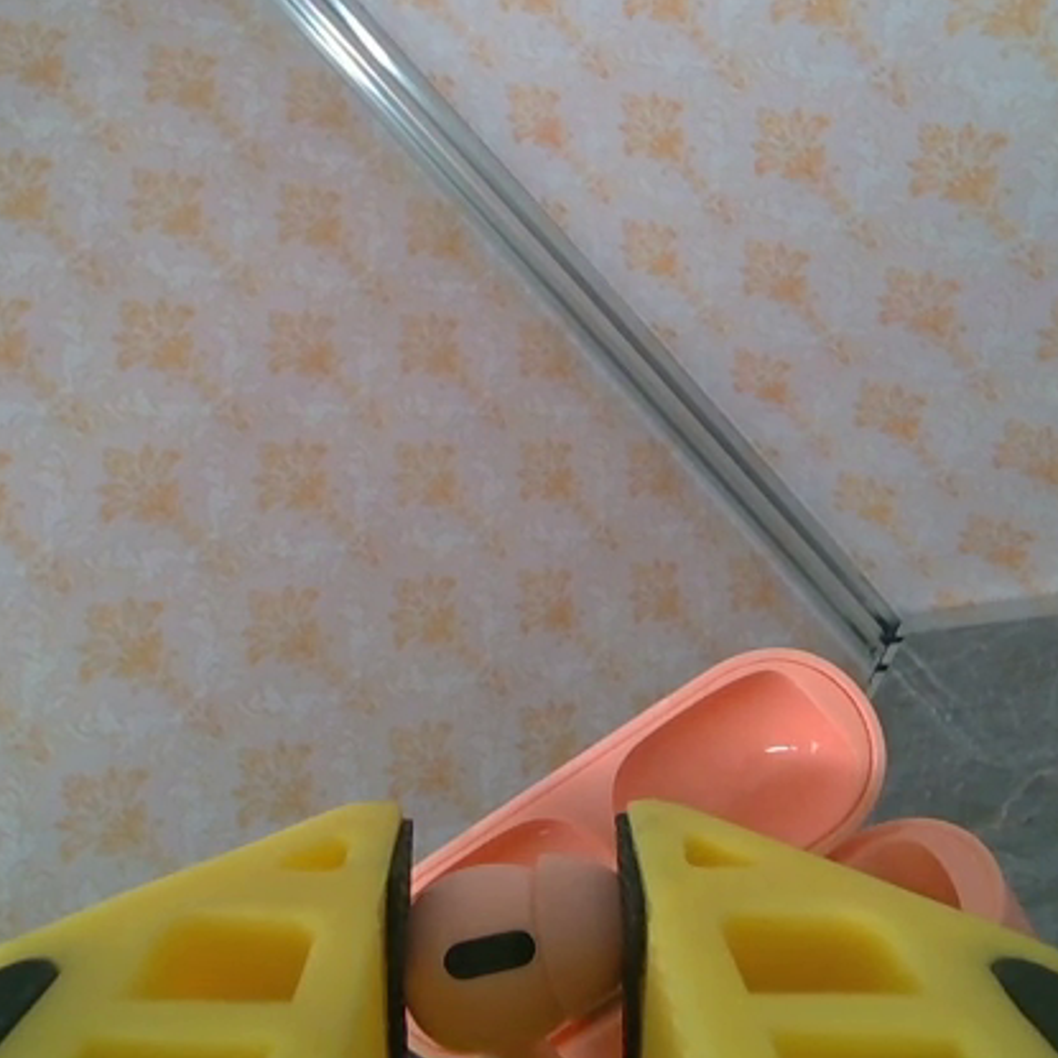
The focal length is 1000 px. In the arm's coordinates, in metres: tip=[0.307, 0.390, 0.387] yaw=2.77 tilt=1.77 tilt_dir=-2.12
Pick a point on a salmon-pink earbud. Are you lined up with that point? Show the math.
Salmon-pink earbud: pixel (513, 944)
Going straight down, the gripper lands at: (530, 857)
Gap right in the picture ≈ -0.004 m
Gap up in the picture ≈ -0.007 m
Picture right, in the arm's axes = (cos(yaw), sin(yaw)) = (cos(2.77), sin(2.77)) = (-0.932, 0.363)
Picture up, in the arm's axes = (-sin(yaw), cos(yaw)) = (-0.363, -0.932)
Move = gap right × picture right + gap up × picture up = -0.004 × (-0.932, 0.363) + (-0.007) × (-0.363, -0.932) = (0.006, 0.005) m
Goal = tip + move = (0.307, 0.390) + (0.006, 0.005) = (0.313, 0.395) m
Length of the move = √(0.006² + 0.005²) = 0.008 m
Lined up (within 0.02 m)? 0.008 < 0.02, so yes
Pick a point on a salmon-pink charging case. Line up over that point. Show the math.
Salmon-pink charging case: pixel (768, 745)
Going straight down, the gripper lands at: (530, 857)
Gap right in the picture ≈ 0.022 m
Gap up in the picture ≈ 0.015 m
Picture right, in the arm's axes = (cos(yaw), sin(yaw)) = (cos(2.77), sin(2.77)) = (-0.932, 0.363)
Picture up, in the arm's axes = (-sin(yaw), cos(yaw)) = (-0.363, -0.932)
Move = gap right × picture right + gap up × picture up = 0.022 × (-0.932, 0.363) + 0.015 × (-0.363, -0.932) = (-0.026, -0.006) m
Goal = tip + move = (0.307, 0.390) + (-0.026, -0.006) = (0.281, 0.384) m
Length of the move = √((-0.026)² + (-0.006)²) = 0.027 m
Lined up before the move (within 0.02 m)? 0.027 ≥ 0.02, so no
